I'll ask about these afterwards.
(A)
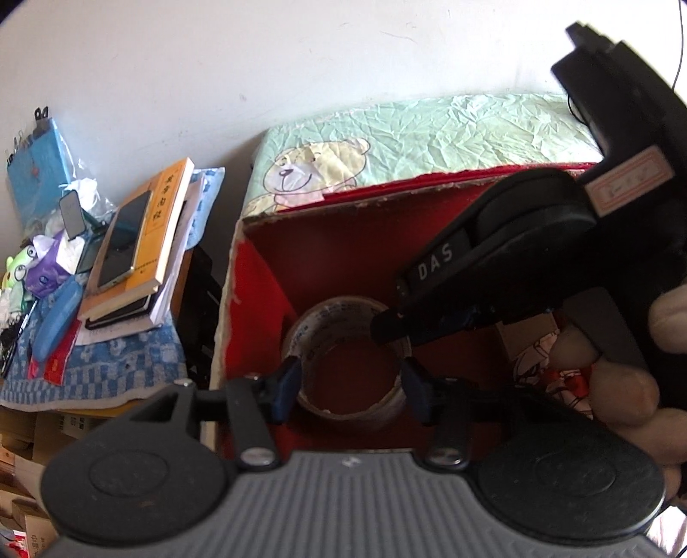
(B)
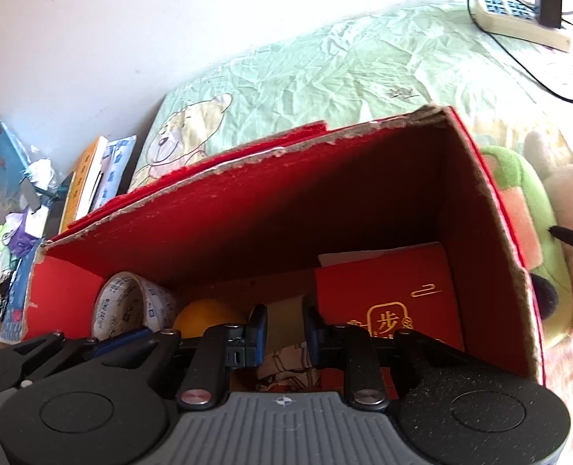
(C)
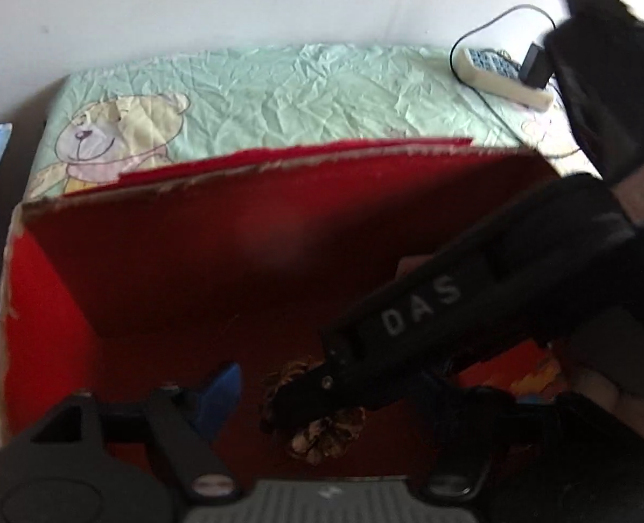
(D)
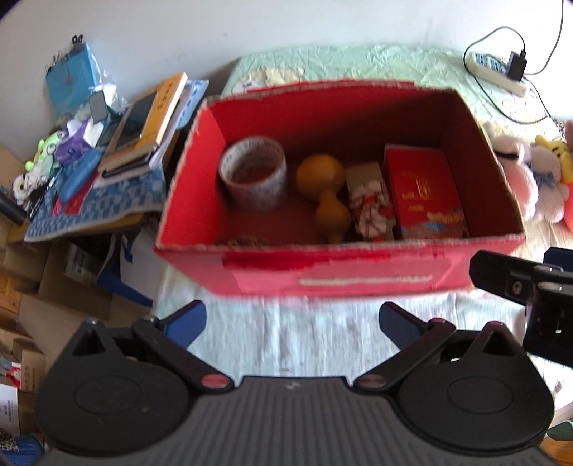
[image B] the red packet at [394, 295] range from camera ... 0.149 meters
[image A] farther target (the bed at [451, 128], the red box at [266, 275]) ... The bed
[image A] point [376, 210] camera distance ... 0.169 meters
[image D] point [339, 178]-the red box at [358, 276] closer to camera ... The red box at [358, 276]
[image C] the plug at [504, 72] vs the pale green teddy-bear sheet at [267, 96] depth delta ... 0.095 meters
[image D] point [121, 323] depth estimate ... 1.066 meters
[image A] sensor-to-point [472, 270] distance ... 0.097 meters
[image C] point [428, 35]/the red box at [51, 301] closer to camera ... The red box at [51, 301]
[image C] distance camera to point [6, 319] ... 0.105 meters
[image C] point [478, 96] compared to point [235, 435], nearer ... Point [235, 435]
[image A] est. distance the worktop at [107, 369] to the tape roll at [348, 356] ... 0.299 meters
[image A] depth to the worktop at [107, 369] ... 0.288 meters
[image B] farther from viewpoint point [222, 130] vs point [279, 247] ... Point [222, 130]
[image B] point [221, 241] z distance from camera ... 0.177 meters
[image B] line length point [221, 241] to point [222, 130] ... 0.224 meters
